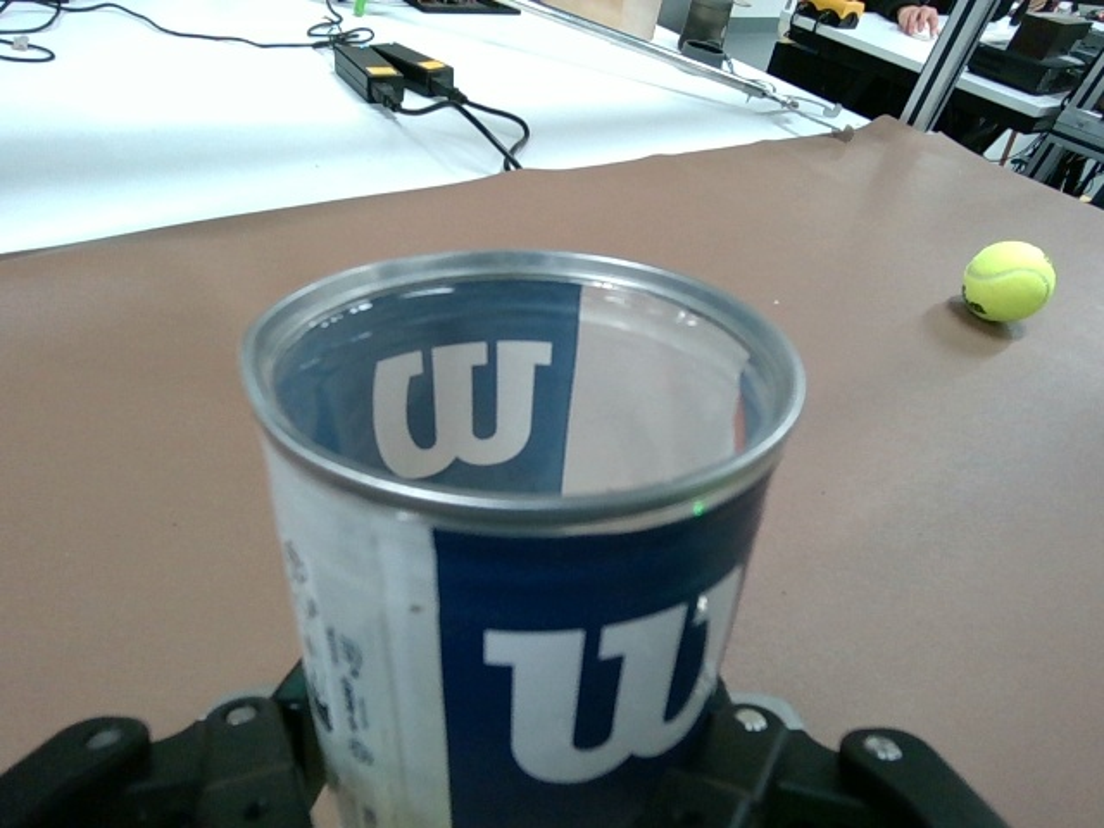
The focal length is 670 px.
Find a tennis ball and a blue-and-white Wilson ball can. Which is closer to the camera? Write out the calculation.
Tennis ball: pixel (1009, 276), depth: about 54.7 cm
Blue-and-white Wilson ball can: pixel (523, 444), depth: about 15.0 cm
Compare the depths: 15.0 < 54.7
Closer to the camera: blue-and-white Wilson ball can
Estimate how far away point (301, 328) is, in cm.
11.4
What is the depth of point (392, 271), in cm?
12.8
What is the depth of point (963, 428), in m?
0.455
